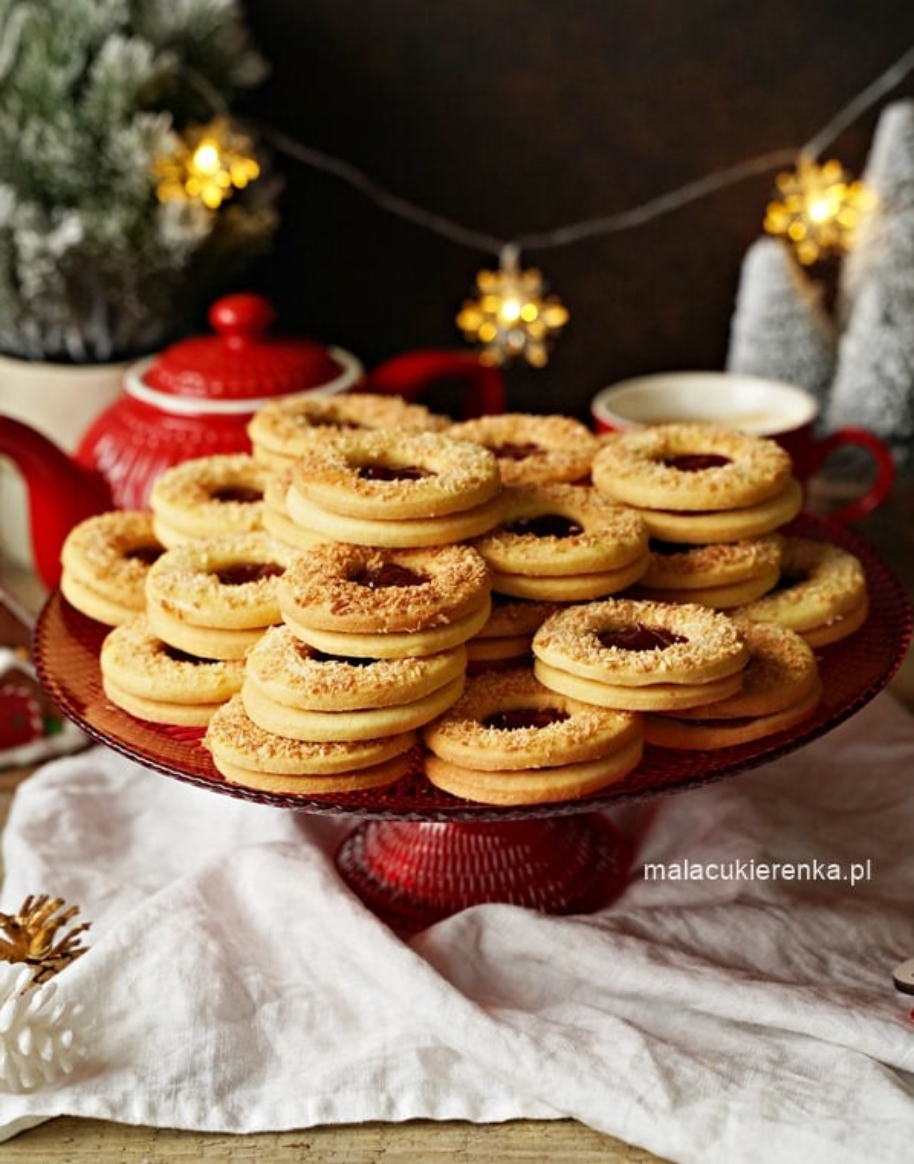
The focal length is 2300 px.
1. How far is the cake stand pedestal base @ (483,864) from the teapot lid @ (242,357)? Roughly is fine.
24 centimetres
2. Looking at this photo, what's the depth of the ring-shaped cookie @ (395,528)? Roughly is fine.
73 centimetres
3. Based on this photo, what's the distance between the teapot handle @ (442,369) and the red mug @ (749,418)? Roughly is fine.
14 centimetres
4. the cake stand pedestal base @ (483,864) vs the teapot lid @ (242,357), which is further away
The teapot lid
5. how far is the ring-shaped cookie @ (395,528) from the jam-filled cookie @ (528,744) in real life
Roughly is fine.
8 centimetres
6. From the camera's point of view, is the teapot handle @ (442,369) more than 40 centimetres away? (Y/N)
Y
